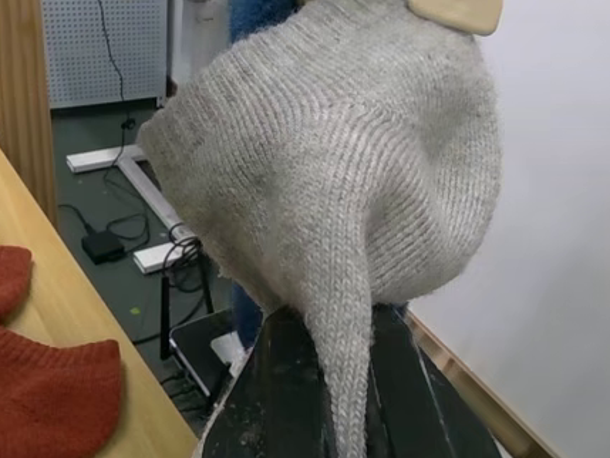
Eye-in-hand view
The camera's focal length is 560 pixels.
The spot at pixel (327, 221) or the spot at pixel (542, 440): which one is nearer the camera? the spot at pixel (327, 221)
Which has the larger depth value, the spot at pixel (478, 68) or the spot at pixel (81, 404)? the spot at pixel (81, 404)
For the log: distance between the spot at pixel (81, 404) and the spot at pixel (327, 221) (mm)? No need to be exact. 219 mm
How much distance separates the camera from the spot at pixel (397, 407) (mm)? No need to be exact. 64 mm
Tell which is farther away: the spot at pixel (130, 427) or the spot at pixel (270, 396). the spot at pixel (130, 427)
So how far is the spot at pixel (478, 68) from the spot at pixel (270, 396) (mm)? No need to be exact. 81 mm
